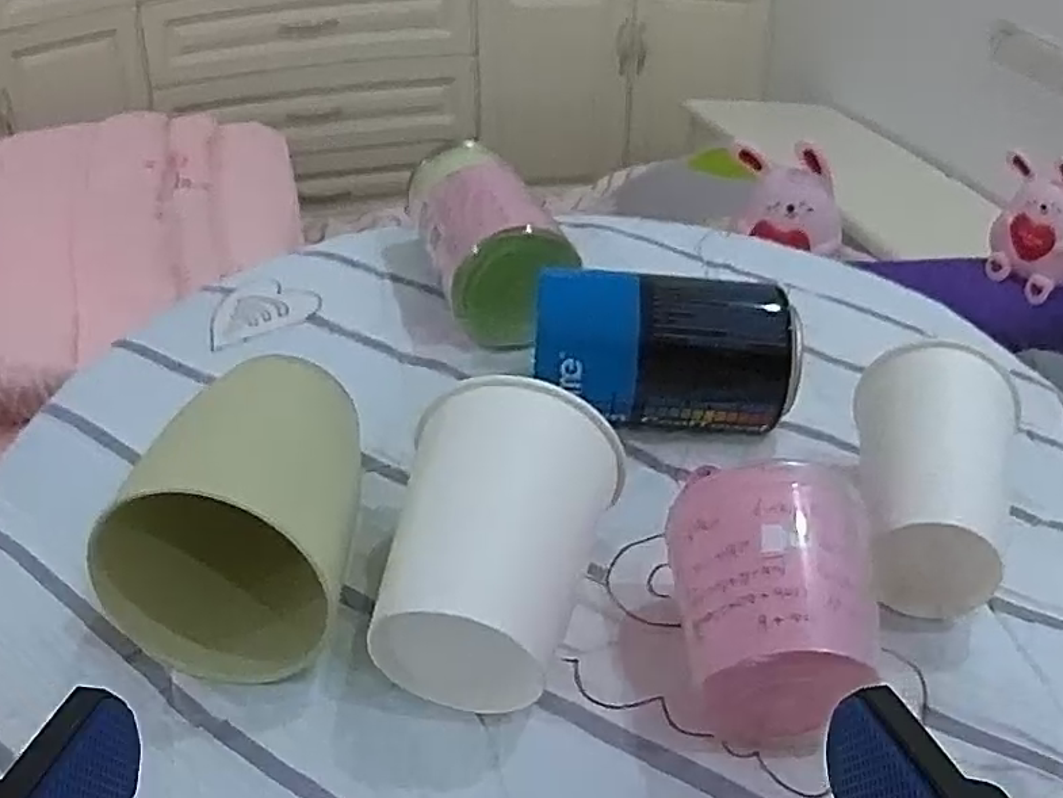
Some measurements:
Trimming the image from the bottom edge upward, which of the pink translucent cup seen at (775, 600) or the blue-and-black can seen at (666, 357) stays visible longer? the blue-and-black can
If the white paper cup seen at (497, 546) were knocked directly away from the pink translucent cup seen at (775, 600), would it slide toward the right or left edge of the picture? left
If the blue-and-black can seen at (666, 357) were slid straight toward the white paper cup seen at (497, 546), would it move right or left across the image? left
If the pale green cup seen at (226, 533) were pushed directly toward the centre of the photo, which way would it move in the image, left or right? right
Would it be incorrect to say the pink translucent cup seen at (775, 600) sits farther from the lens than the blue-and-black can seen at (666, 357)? yes
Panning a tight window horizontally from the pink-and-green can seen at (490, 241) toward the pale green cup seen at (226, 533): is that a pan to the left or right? left
